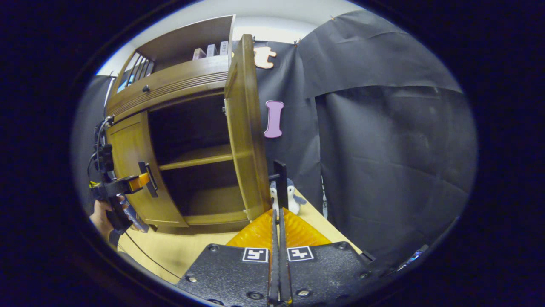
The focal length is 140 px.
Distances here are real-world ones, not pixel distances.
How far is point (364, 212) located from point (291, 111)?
3.132 feet

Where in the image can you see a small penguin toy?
(290, 197)

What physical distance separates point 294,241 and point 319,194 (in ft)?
4.02

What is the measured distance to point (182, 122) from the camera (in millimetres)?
565

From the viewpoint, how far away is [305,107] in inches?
41.10

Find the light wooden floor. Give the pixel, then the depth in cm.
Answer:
(191,247), 37.6 cm

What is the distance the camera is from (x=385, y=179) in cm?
45.7

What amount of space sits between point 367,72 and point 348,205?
32.14 inches

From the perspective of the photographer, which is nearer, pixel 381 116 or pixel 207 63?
pixel 207 63

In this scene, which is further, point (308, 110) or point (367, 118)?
point (308, 110)

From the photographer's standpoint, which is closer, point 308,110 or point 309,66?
point 309,66

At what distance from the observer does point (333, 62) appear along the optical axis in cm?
53.8

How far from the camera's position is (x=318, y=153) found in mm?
1105

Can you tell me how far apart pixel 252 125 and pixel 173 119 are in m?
0.67

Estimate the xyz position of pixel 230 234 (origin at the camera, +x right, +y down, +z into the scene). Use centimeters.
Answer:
(-18.9, 38.9, 49.2)

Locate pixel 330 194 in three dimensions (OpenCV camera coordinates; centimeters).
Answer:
(43.7, 32.8, 94.1)

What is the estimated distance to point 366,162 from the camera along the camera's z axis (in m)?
0.55

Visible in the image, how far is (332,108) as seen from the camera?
685mm

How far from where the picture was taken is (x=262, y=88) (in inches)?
36.27
